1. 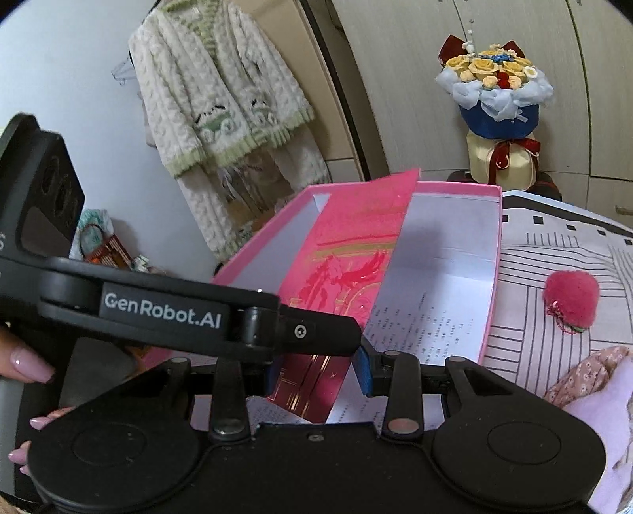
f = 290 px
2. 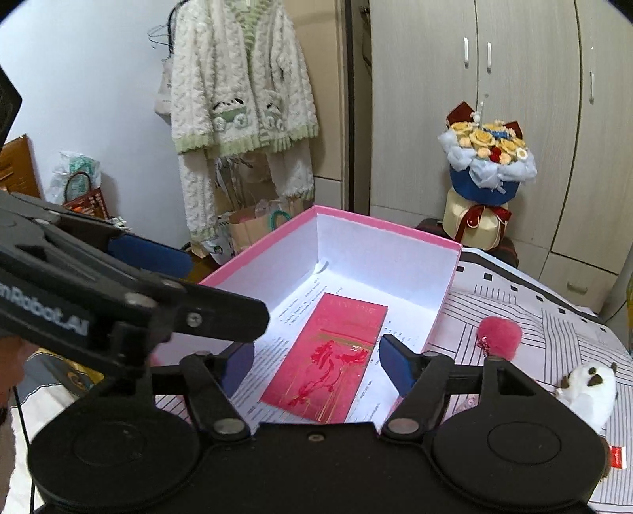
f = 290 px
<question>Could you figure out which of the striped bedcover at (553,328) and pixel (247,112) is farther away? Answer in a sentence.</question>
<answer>Out of the striped bedcover at (553,328) and pixel (247,112), the one further from the camera is pixel (247,112).</answer>
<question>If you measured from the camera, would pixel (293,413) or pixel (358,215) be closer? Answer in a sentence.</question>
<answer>Looking at pixel (293,413) and pixel (358,215), the camera sits closer to pixel (293,413).</answer>
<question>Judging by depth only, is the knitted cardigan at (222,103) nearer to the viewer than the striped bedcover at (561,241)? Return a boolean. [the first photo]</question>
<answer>false</answer>
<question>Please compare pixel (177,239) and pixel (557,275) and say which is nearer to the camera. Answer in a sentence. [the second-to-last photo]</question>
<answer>In the depth comparison of pixel (177,239) and pixel (557,275), the closer one is pixel (557,275).</answer>
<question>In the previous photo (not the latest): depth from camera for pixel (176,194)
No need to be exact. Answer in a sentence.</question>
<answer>Along the camera's viewing axis, pixel (176,194) is 53 in out.</answer>
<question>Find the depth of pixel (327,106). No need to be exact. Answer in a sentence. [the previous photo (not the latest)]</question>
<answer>Pixel (327,106) has a depth from the camera of 39 in.</answer>
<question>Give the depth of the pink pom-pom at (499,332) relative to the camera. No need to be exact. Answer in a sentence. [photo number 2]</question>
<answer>From where the picture was taken, the pink pom-pom at (499,332) is about 12 in away.</answer>
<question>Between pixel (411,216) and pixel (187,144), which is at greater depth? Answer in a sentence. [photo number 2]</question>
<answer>Depth comparison of pixel (411,216) and pixel (187,144): the farther is pixel (411,216).</answer>
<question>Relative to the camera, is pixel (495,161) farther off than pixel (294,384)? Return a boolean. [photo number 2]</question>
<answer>true</answer>
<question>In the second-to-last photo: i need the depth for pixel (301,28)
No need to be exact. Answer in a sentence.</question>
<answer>Seen from the camera, pixel (301,28) lies at a depth of 31 in.</answer>
